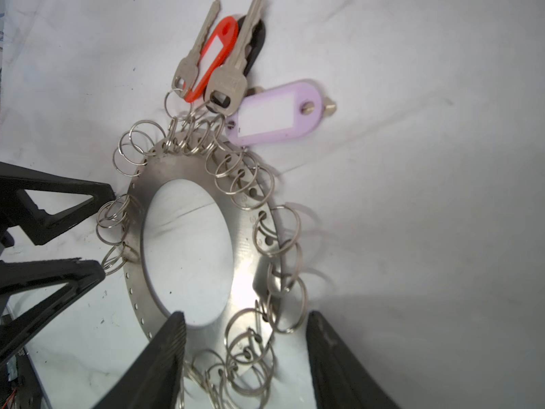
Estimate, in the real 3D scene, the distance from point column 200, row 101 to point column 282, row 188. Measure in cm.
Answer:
7.3
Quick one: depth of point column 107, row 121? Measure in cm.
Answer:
18.3
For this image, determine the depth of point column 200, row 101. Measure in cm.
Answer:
13.0
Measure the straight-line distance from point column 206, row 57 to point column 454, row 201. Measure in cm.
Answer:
13.1
